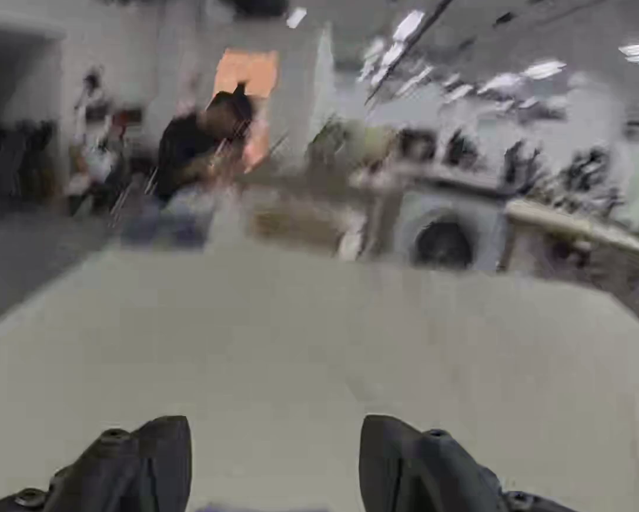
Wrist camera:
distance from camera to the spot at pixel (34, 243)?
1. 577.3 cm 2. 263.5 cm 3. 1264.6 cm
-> 2
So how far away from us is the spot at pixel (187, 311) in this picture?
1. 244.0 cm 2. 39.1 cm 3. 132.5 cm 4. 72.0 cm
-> 4
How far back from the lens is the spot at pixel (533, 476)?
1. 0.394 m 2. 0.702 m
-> 1
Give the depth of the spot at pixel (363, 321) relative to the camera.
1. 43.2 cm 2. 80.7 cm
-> 2
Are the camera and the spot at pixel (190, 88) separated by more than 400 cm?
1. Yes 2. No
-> 1
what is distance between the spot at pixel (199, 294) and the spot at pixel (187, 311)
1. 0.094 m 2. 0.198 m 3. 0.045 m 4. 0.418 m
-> 1
